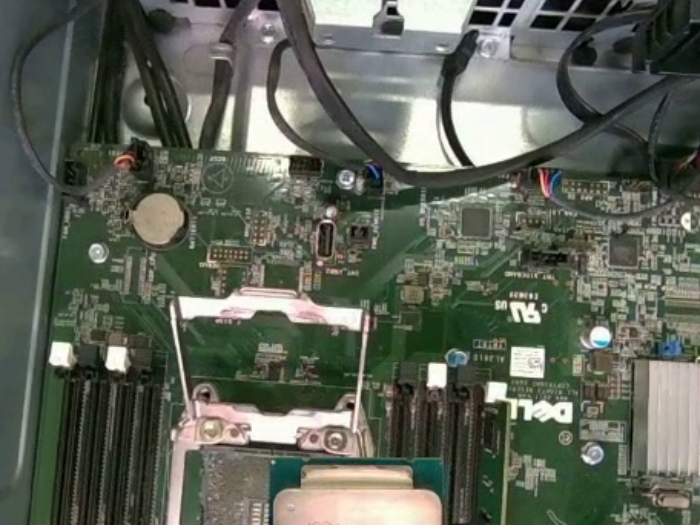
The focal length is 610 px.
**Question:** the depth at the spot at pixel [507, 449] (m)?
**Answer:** I'd estimate 0.227 metres.

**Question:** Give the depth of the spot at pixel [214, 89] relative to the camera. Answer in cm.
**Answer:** Depth: 26.1 centimetres.

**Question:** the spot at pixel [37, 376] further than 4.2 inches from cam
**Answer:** yes

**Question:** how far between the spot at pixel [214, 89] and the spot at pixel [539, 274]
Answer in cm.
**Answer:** roughly 15.4 centimetres

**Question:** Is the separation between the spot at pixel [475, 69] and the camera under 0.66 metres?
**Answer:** yes

